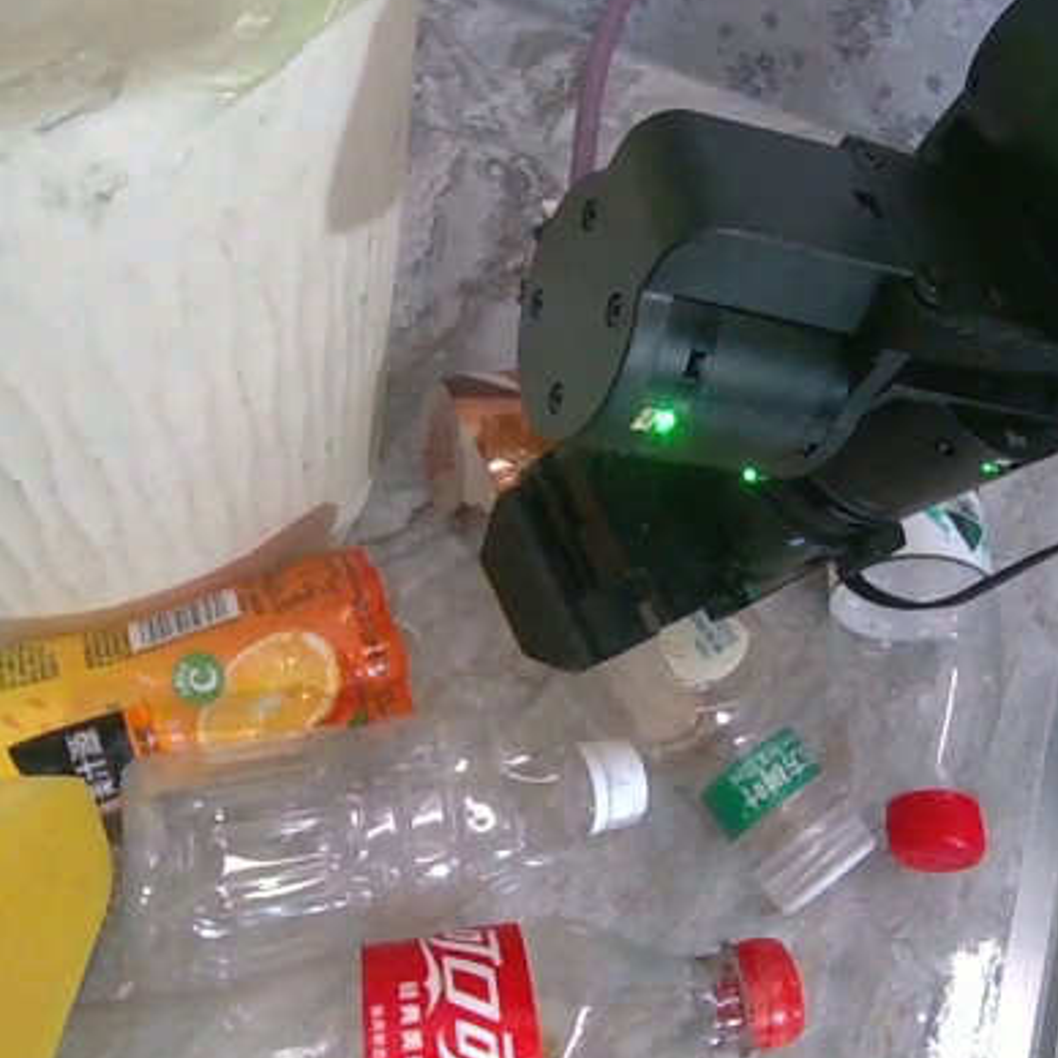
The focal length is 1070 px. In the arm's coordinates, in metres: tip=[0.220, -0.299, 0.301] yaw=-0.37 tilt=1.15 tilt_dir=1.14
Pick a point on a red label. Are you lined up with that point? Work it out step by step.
Red label: at (448, 996)
Where the gripper would land if lowered straight down: below the picture
Offset right in the picture: about -0.019 m
Offset up in the picture: about 0.036 m
Picture right, in the arm's axes = (cos(yaw), sin(yaw)) = (cos(-0.37), sin(-0.37)) = (0.932, -0.362)
Picture up, in the arm's axes = (-sin(yaw), cos(yaw)) = (0.362, 0.932)
Move = offset right * picture right + offset up * picture up = -0.019 * (0.932, -0.362) + 0.036 * (0.362, 0.932) = (-0.005, 0.040) m
Target = tip + move = (0.220, -0.299) + (-0.005, 0.040) = (0.215, -0.259) m
Length of the move = sqrt((-0.005)^2 + 0.040^2) = 0.040 m
Lined up (within 0.02 m)? 0.040 >= 0.02, so no
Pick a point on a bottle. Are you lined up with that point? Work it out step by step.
Bottle: at (557, 1007)
Where the gripper would land if lowered straight down: below the picture
Offset right in the picture: about 0.011 m
Offset up in the picture: about 0.036 m
Picture right, in the arm's axes = (cos(yaw), sin(yaw)) = (cos(-0.37), sin(-0.37)) = (0.932, -0.362)
Picture up, in the arm's axes = (-sin(yaw), cos(yaw)) = (0.362, 0.932)
Move = offset right * picture right + offset up * picture up = 0.011 * (0.932, -0.362) + 0.036 * (0.362, 0.932) = (0.023, 0.030) m
Target = tip + move = (0.220, -0.299) + (0.023, 0.030) = (0.243, -0.269) m
Length of the move = sqrt(0.023^2 + 0.030^2) = 0.038 m
Lined up (within 0.02 m)? 0.038 >= 0.02, so no
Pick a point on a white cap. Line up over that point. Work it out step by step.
White cap: at (617, 770)
Where the gripper would land if lowered straight down: below the picture
Offset right in the picture: about 0.028 m
Offset up in the picture: about 0.113 m
Picture right, in the arm's axes = (cos(yaw), sin(yaw)) = (cos(-0.37), sin(-0.37)) = (0.932, -0.362)
Picture up, in the arm's axes = (-sin(yaw), cos(yaw)) = (0.362, 0.932)
Move = offset right * picture right + offset up * picture up = 0.028 * (0.932, -0.362) + 0.113 * (0.362, 0.932) = (0.067, 0.095) m
Target = tip + move = (0.220, -0.299) + (0.067, 0.095) = (0.287, -0.204) m
Length of the move = sqrt(0.067^2 + 0.095^2) = 0.116 m
Lined up before moving (within 0.02 m)? 0.116 >= 0.02, so no
